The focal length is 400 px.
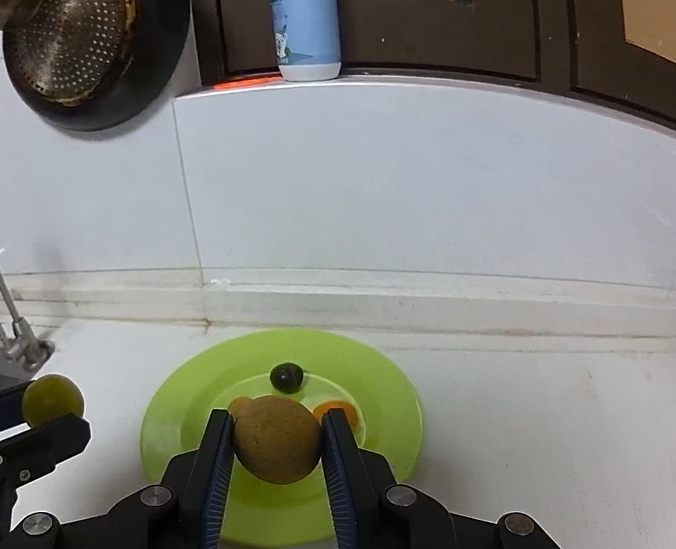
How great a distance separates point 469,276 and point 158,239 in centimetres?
32.9

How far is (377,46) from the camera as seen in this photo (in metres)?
0.358

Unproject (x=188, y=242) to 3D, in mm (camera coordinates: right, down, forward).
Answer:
(-155, -35, 399)

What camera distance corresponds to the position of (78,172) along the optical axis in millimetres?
361

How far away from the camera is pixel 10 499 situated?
79 mm

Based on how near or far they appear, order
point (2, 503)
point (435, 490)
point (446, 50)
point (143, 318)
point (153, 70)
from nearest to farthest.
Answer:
point (2, 503)
point (435, 490)
point (153, 70)
point (446, 50)
point (143, 318)

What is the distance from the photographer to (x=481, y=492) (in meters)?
0.242

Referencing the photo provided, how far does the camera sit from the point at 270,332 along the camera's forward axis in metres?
0.377

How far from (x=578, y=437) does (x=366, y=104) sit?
1.104 ft

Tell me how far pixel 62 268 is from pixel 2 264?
12.7 centimetres

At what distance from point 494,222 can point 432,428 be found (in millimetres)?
200

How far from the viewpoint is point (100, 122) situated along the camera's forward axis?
32.0cm

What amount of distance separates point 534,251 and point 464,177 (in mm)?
110

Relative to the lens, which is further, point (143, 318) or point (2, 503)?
point (143, 318)

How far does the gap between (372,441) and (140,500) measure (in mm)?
233

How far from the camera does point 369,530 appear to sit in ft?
0.226

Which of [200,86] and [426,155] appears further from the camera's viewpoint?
[200,86]

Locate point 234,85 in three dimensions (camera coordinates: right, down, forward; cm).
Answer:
(-9.1, -18.2, 34.1)

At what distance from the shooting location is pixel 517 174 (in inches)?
13.52

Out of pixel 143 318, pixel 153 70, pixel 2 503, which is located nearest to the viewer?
pixel 2 503

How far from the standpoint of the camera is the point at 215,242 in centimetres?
39.7

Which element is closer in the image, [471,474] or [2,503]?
[2,503]

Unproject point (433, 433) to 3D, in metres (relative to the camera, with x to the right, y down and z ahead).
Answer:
(0.079, 0.123, 0.293)
